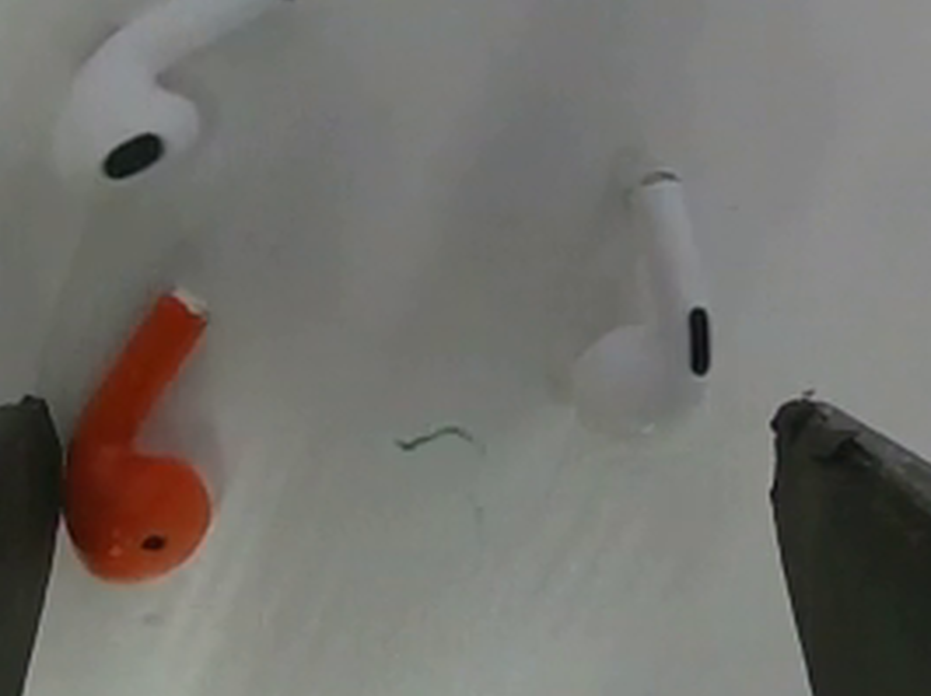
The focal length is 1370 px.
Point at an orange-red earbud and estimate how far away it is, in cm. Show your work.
Pixel: (138, 512)
Edges: (136, 327), (136, 578)
Apparent size = 578 - 327 = 251 px
Real size ≈ 2.8 cm
Depth = focal length * real size / apparent size = 1370 * 2.8 / 251 = 15.3 cm
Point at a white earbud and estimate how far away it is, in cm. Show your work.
Pixel: (645, 372)
Edges: (622, 432), (688, 225)
Apparent size = sqrt((688 - 622)^2 + (432 - 225)^2) = 217 px
Real size ≈ 2.7 cm
Depth = focal length * real size / apparent size = 1370 * 2.7 / 217 = 17.0 cm
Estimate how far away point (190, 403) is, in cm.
15.6
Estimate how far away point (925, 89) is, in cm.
17.3
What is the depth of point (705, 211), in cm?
16.9
